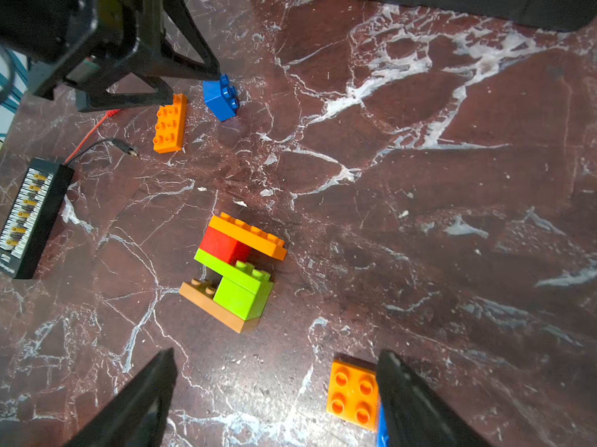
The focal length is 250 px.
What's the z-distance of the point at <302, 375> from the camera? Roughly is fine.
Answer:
20 cm
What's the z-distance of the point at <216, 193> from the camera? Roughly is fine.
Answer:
25 cm
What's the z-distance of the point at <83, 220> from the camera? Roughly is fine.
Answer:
29 cm
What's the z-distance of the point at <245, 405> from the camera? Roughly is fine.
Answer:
20 cm
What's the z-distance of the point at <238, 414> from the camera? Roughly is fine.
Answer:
20 cm
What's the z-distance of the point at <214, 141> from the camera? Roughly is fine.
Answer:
26 cm
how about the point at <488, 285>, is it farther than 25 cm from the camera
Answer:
Nope
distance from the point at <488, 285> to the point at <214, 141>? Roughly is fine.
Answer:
26 cm
